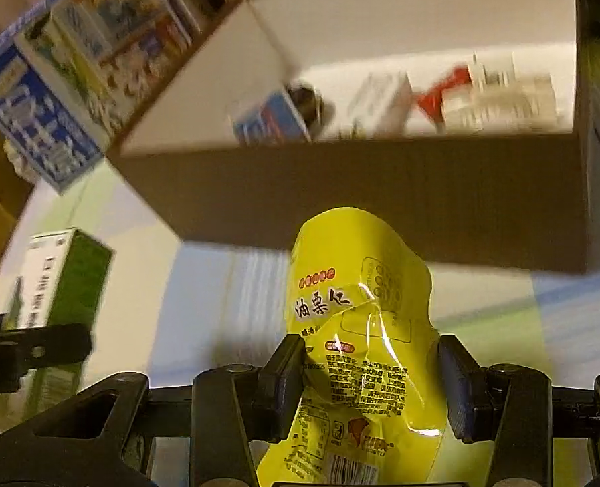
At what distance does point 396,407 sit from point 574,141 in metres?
0.139

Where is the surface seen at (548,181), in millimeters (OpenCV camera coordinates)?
(115, -29, 212)

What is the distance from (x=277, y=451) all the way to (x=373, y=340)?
43mm

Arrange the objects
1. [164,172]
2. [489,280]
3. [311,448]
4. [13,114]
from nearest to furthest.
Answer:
[311,448] → [489,280] → [164,172] → [13,114]

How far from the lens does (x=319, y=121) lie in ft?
1.518

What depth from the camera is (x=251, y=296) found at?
1.252ft

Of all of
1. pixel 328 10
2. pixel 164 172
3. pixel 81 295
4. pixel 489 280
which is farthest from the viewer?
pixel 328 10

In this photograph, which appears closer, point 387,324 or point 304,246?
point 387,324

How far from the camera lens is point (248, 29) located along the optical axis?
502 mm

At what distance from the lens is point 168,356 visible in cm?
38.4

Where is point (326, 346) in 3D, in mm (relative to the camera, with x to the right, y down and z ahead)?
(7, 28, 134)

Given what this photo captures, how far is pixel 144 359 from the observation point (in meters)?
0.394

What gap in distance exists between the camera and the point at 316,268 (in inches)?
5.84

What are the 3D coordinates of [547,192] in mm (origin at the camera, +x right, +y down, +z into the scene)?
(118, -24, 218)

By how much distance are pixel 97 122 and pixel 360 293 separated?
0.592 meters

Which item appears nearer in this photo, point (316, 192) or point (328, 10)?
point (316, 192)

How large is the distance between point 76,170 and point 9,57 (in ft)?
0.626

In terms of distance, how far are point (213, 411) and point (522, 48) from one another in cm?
44.1

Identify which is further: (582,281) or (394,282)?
(582,281)

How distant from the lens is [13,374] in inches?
7.02

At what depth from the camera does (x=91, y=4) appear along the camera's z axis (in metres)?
0.522

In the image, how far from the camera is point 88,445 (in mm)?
67

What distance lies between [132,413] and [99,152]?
0.639 metres
